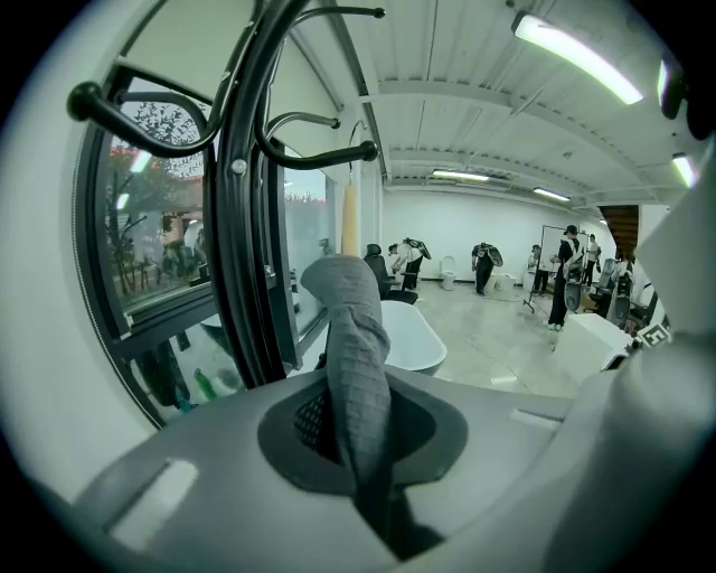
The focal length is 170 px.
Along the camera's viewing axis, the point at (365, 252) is 2.39 m out.
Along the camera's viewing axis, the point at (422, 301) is 3.23 m out.
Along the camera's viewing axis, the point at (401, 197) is 3.97 m out.
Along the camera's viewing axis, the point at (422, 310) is 2.85 m out.
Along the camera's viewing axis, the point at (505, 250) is 3.62 m out.
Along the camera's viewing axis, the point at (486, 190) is 3.23 m out.
